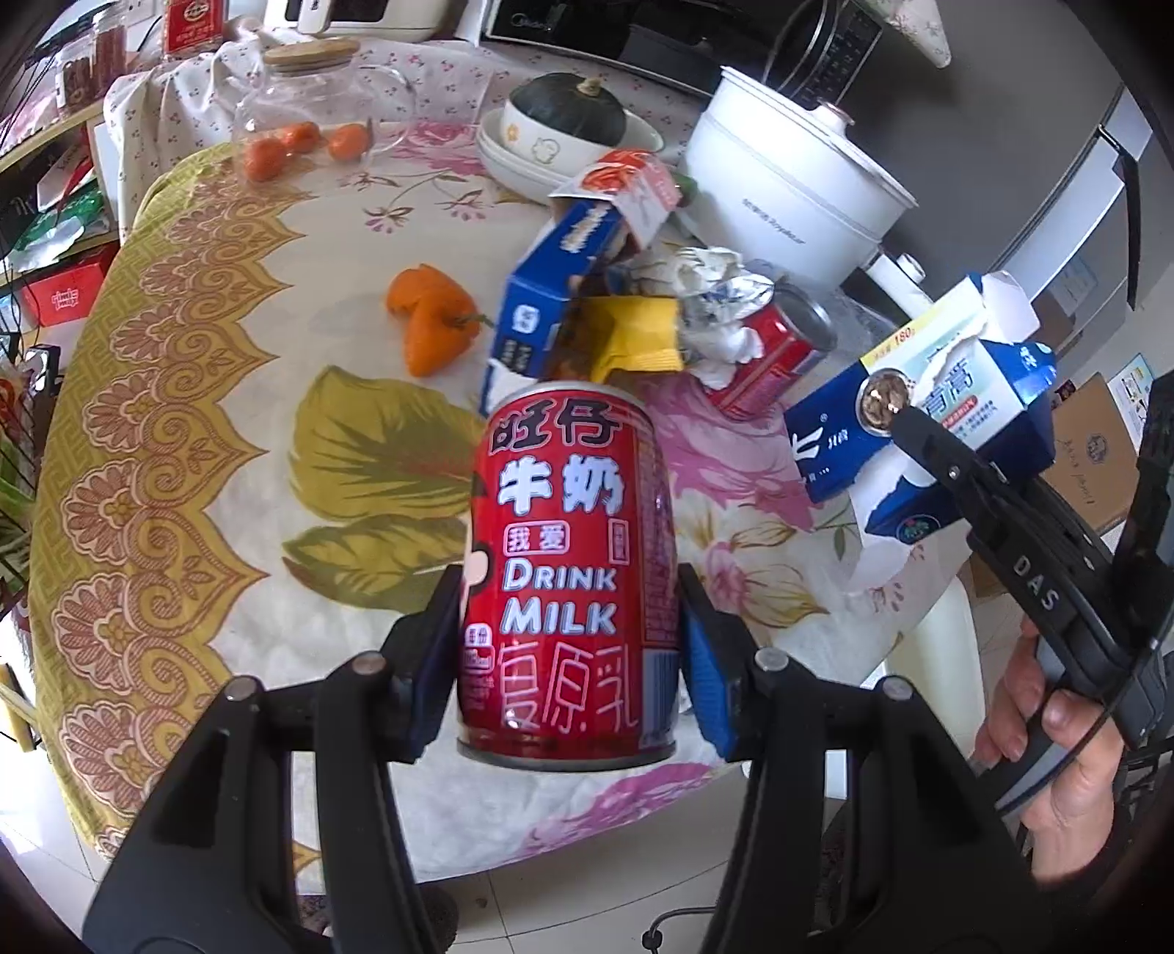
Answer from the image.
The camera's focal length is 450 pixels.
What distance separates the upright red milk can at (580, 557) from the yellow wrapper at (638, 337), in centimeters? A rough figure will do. Estimated: 13cm.
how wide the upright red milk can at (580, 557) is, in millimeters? Around 46mm, I'd say.
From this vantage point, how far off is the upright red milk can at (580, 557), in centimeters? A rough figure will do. It's roughly 9cm from the lens.
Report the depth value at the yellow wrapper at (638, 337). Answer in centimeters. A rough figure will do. I'd say 19cm.
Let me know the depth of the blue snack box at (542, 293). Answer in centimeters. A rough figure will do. 16cm.
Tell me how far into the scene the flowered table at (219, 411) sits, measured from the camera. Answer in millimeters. It's about 178mm away.
